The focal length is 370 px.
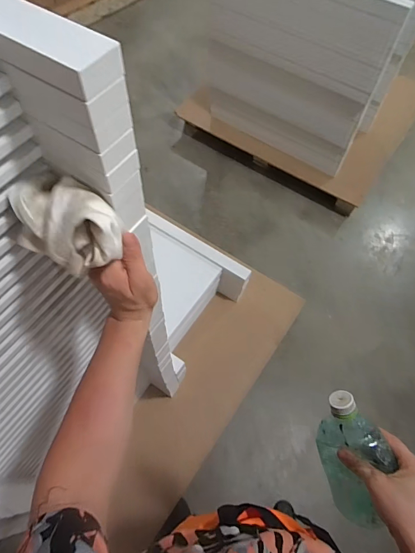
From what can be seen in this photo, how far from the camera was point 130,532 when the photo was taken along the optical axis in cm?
104.2

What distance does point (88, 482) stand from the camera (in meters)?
0.38

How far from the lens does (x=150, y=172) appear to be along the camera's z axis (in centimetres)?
191.0

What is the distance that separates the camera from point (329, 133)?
172.8 cm

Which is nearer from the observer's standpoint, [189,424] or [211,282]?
[189,424]

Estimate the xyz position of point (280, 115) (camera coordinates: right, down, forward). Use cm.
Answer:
(36.4, -80.8, 185.7)

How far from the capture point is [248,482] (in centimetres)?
131.4

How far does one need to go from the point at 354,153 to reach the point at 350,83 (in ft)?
1.12

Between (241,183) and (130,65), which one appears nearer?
(241,183)

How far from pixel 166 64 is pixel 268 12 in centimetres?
91.4

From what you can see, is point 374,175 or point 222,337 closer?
point 222,337

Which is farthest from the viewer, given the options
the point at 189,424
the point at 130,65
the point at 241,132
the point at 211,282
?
the point at 130,65

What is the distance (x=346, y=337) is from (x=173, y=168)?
1189mm

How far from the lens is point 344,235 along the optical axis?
1852 mm

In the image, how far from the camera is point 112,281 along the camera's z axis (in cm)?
40.5

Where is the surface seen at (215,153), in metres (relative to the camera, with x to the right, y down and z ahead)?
(0.043, -0.696, 2.094)

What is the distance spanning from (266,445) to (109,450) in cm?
110.1

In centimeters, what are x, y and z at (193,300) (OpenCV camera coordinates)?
(-5.3, 9.4, 142.4)

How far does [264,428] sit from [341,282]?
2.356 feet

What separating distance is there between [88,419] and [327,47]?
5.386ft

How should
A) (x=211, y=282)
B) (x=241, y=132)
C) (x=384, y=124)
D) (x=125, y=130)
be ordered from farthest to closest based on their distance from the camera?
(x=241, y=132) → (x=384, y=124) → (x=211, y=282) → (x=125, y=130)

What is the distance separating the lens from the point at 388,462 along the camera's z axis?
45.7cm

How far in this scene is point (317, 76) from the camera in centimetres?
160.2
